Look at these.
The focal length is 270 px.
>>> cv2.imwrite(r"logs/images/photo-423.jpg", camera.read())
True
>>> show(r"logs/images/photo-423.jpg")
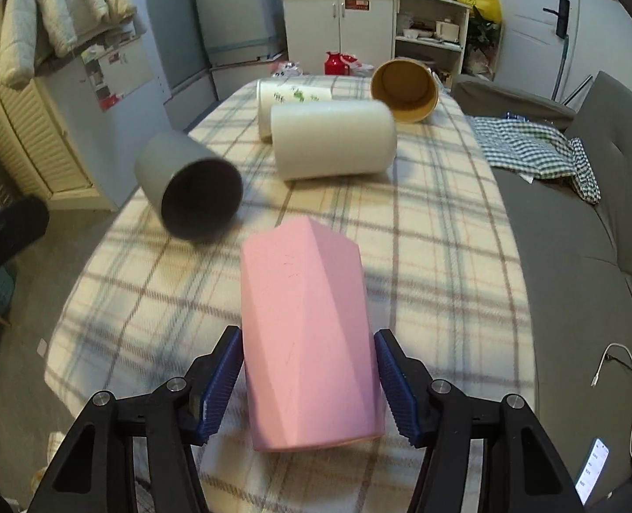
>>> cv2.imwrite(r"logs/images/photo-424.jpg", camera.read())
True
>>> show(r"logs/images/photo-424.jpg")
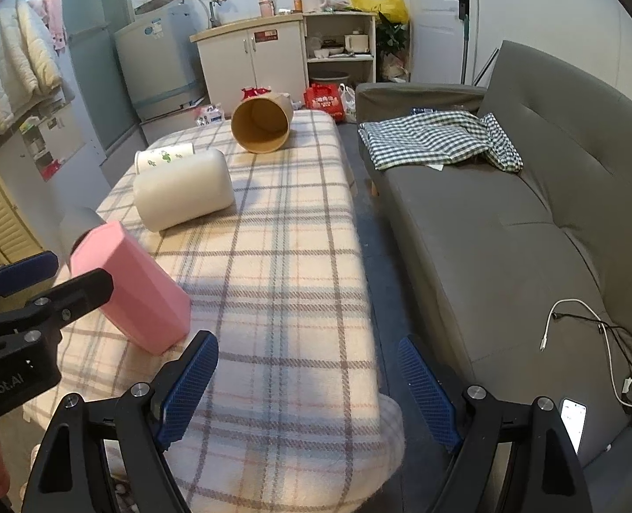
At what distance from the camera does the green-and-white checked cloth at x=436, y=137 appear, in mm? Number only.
731
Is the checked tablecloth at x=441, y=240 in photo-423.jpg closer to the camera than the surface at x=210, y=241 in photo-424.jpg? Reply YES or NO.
YES
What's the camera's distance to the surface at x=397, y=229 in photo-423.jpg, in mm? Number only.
206
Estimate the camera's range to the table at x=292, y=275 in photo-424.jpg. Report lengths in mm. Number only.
227
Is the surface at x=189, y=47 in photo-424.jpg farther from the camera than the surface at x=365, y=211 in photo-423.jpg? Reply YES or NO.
YES
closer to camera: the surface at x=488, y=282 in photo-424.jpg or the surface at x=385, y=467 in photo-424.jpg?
surface at x=385, y=467 in photo-424.jpg
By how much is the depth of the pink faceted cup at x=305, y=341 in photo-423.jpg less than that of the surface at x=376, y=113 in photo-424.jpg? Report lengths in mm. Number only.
813
